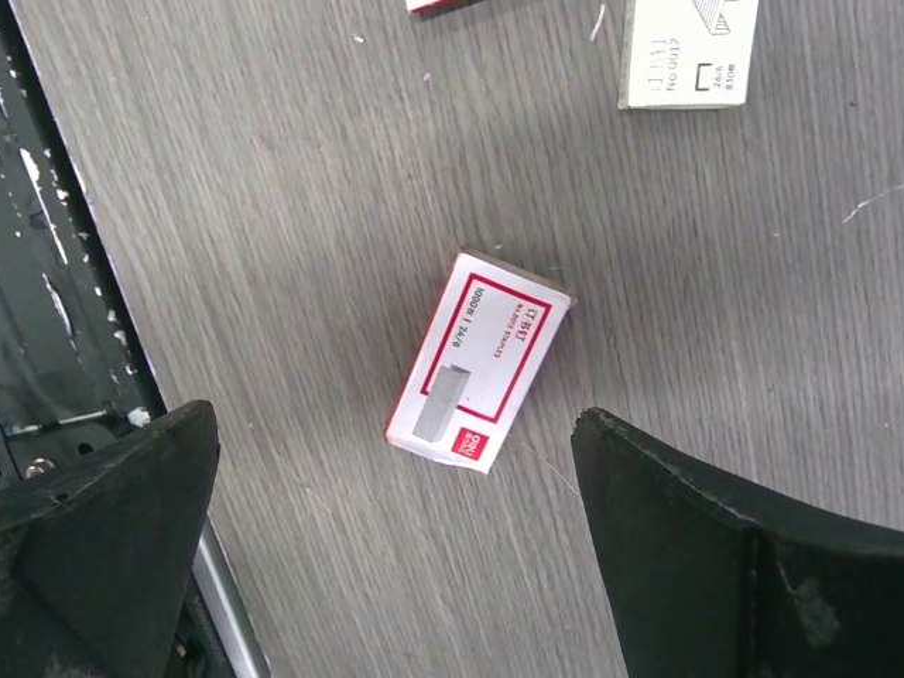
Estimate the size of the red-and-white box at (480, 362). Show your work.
Actual size ≈ 6.8 cm
Edge pixels: (440, 461), (519, 269)
Apparent size = √((519 - 440)² + (461 - 269)²) = 208 px
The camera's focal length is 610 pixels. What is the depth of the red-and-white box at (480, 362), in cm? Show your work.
Depth = focal length · actual size / apparent size = 610 · 6.8 / 208 = 19.9 cm
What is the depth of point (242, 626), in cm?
25.8
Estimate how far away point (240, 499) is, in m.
0.238
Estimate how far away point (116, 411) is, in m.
0.232
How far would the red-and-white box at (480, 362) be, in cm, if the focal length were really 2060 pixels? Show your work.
Depth = focal length · actual size / apparent size = 2060 · 6.8 / 208 = 67.3 cm
